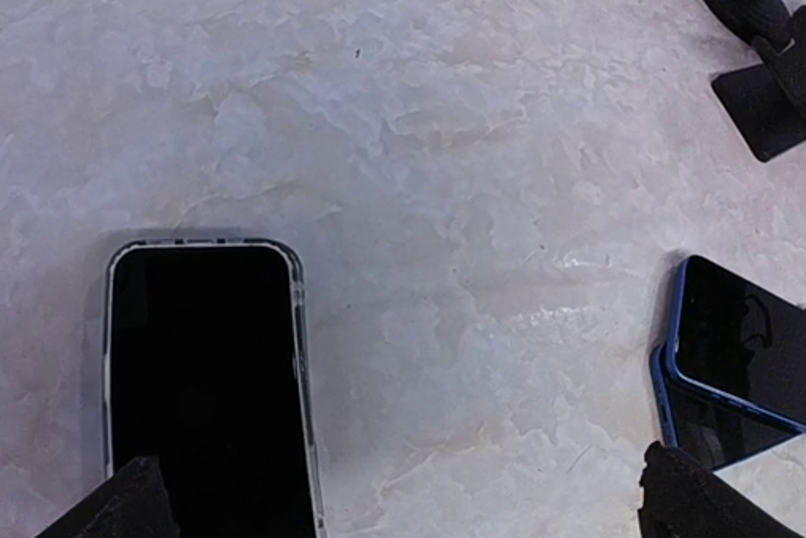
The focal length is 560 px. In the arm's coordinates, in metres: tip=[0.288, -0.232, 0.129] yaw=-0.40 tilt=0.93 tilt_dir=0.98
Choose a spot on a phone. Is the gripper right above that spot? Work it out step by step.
Phone: at (204, 338)
Spot straight below the gripper: (329, 479)
Error right in the image ≈ -0.049 m
Error up in the image ≈ 0.049 m
Image right, in the arm's axes = (cos(yaw), sin(yaw)) = (cos(-0.40), sin(-0.40)) = (0.921, -0.389)
Image up, in the arm's axes = (-sin(yaw), cos(yaw)) = (0.389, 0.921)
Move = error right × image right + error up × image up = -0.049 × (0.921, -0.389) + 0.049 × (0.389, 0.921) = (-0.026, 0.064) m
New position = tip + move = (0.288, -0.232) + (-0.026, 0.064) = (0.262, -0.168) m
Length of the move = √((-0.026)² + 0.064²) = 0.069 m
Lined up (within 0.02 m)? 0.069 ≥ 0.02, so no
